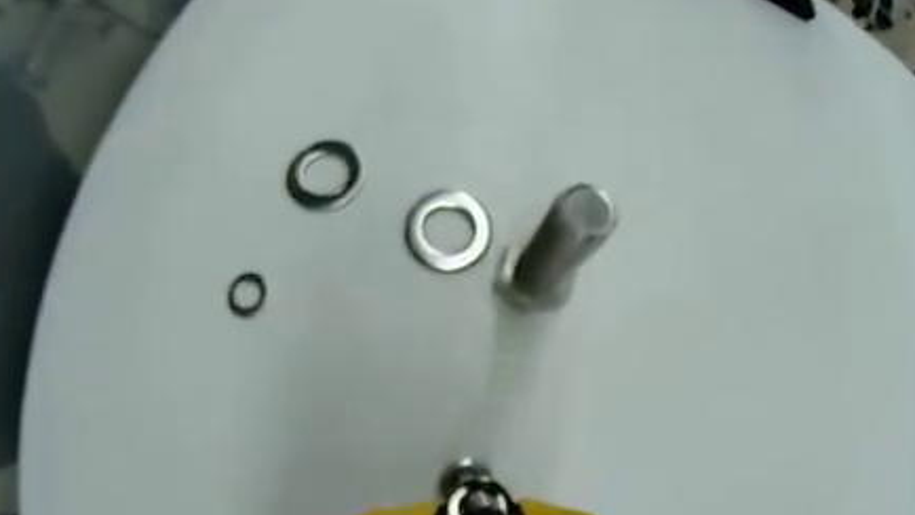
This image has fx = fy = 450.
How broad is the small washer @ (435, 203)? That'd be about 3.4 cm.
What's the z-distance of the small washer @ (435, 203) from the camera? Depth: 18.6 cm.
